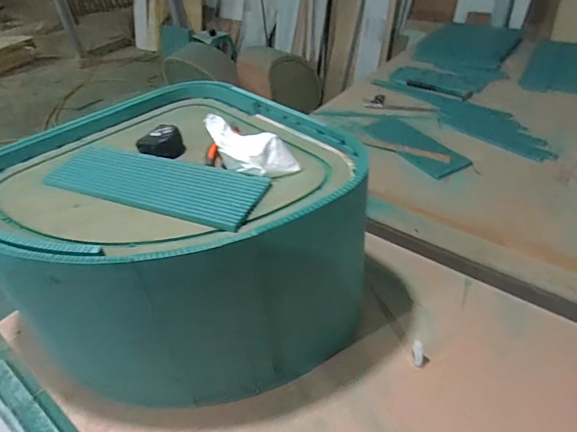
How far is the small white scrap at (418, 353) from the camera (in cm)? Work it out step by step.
Endpoints: (416, 339), (418, 367)
Physical span: about 5.5 cm
Apparent span = sqrt((418 - 416)^2 + (367 - 339)^2) = 28 px
Focal length: about 410 px
Distance = focal length * physical span / apparent span = 410 * 5.5 / 28 = 80.5 cm
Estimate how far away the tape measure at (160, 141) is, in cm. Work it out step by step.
Endpoints: (135, 143), (184, 143)
Physical span: about 9.3 cm
Apparent span = 184 - 135 = 49 px
Distance = focal length * physical span / apparent span = 410 * 9.3 / 49 = 77.8 cm
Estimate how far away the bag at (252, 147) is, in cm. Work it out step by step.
Endpoints: (210, 136), (300, 165)
Physical span: about 16.2 cm
Apparent span = sqrt((300 - 210)^2 + (165 - 136)^2) = 95 px
Distance = focal length * physical span / apparent span = 410 * 16.2 / 95 = 69.9 cm
